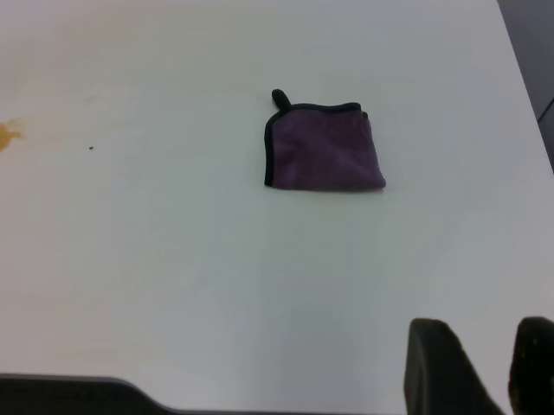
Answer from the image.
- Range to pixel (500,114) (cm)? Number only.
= 63.0
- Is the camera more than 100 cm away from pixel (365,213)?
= no
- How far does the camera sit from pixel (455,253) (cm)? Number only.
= 53.6
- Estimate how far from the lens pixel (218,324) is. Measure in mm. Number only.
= 489
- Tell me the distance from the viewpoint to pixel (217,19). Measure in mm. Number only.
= 685
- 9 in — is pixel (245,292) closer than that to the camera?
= no
